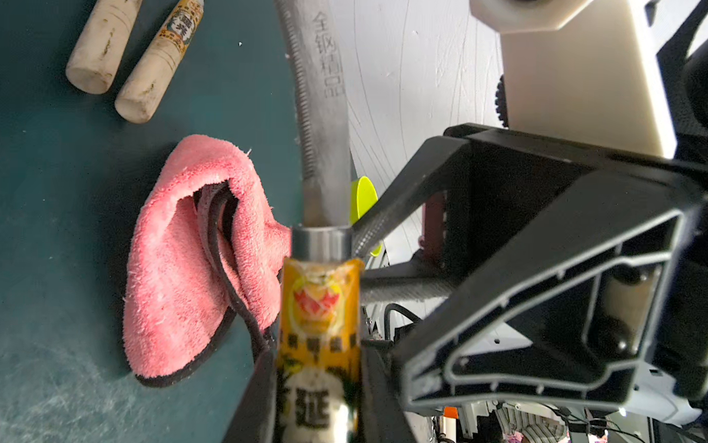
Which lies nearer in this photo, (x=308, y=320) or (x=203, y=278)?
(x=308, y=320)

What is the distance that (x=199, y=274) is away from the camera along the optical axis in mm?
226

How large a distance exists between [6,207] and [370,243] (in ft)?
0.557

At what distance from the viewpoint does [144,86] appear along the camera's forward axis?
0.197 meters

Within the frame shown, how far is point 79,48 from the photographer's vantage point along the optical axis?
6.53 inches

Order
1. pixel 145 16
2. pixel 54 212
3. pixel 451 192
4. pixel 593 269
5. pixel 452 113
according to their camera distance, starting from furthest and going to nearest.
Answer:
1. pixel 452 113
2. pixel 145 16
3. pixel 54 212
4. pixel 451 192
5. pixel 593 269

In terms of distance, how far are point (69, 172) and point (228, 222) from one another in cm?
9.6

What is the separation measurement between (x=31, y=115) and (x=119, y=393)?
0.489ft

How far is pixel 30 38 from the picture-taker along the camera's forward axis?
0.508 feet

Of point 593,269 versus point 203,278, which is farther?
point 203,278

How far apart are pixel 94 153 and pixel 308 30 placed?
0.187 metres

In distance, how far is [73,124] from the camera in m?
0.174

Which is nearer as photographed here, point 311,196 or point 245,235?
point 311,196

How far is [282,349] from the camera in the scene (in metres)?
0.074

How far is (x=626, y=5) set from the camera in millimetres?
88

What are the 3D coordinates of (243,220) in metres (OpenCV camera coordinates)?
(-0.069, -0.001, 0.209)

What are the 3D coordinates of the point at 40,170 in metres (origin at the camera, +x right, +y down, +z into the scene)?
(-0.161, -0.024, 0.158)

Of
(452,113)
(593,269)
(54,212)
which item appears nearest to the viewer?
(593,269)

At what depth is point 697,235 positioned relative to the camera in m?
0.100

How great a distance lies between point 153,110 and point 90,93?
3.5cm

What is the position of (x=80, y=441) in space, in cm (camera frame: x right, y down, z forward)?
(-13.8, 10.3, 17.0)

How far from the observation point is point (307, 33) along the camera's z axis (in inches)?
2.56

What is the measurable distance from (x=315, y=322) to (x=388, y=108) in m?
0.592
